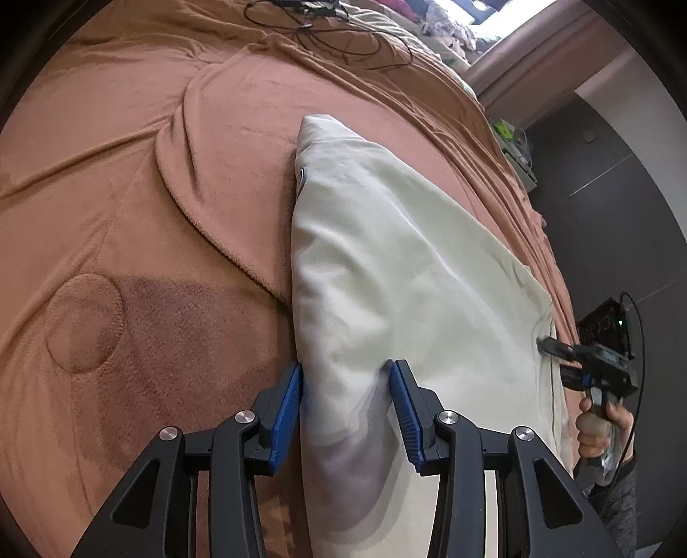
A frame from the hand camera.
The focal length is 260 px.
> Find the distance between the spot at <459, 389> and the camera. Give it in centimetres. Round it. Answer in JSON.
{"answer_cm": 15}
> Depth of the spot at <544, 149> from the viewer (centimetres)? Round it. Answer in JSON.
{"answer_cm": 119}
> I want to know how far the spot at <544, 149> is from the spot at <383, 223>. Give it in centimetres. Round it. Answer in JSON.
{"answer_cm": 194}
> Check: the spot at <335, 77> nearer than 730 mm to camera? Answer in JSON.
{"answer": true}
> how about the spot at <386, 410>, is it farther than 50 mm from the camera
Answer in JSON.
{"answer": true}
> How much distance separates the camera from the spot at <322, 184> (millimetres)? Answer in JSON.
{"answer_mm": 144}
